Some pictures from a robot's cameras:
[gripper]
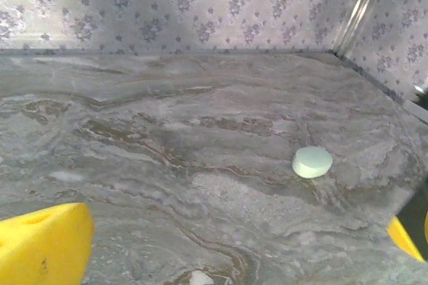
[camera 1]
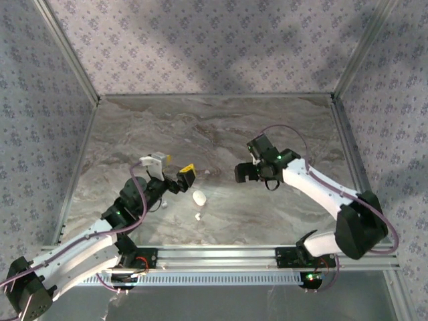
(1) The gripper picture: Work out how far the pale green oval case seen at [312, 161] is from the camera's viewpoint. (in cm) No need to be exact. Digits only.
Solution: 46
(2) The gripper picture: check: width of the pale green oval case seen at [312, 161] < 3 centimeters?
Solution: no
